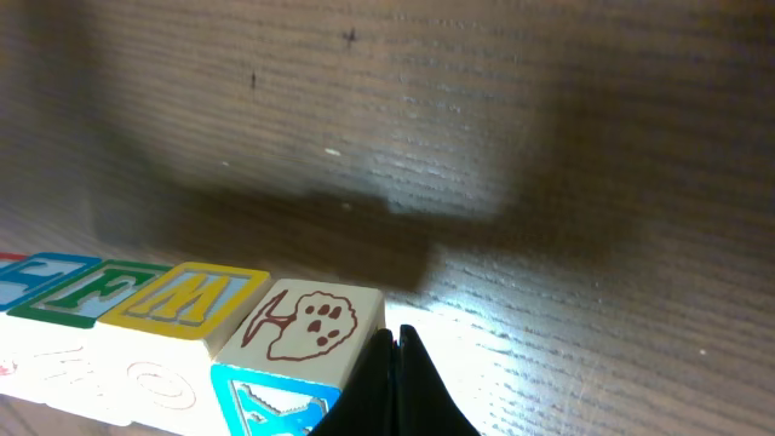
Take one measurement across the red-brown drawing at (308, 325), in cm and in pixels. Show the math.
Actual size ≈ 2.6 cm
Endpoints: (249, 323), (354, 327)
Size in the image = √((354 - 249)² + (327 - 323)²) = 105 px
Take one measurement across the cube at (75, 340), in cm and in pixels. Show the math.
Actual size ≈ 4.1 cm
Endpoints: (58, 407), (95, 266)
Size in the image = √((95 - 58)² + (407 - 266)²) = 146 px
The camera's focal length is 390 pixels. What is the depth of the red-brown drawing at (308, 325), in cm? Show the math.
Distance = focal length · actual size / size in the image = 390 · 2.6 / 105 = 9.7 cm
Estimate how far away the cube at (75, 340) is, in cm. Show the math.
Distance = focal length · actual size / size in the image = 390 · 4.1 / 146 = 11.0 cm
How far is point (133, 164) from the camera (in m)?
0.158
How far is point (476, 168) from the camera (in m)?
0.112
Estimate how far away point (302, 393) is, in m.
0.081
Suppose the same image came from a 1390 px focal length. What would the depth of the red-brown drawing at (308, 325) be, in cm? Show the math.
Distance = focal length · actual size / size in the image = 1390 · 2.6 / 105 = 34.4 cm
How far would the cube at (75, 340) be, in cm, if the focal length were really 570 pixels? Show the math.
Distance = focal length · actual size / size in the image = 570 · 4.1 / 146 = 16.0 cm
